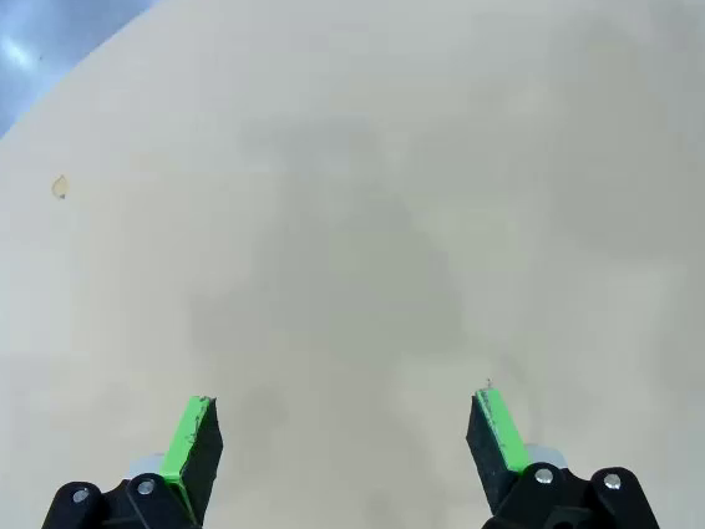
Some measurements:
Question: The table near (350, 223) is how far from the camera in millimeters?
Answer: 262 mm or so.

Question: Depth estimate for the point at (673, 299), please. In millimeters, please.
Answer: It's about 237 mm away.

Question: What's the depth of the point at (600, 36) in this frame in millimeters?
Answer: Roughly 268 mm.

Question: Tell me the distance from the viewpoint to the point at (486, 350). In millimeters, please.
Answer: 244 mm.

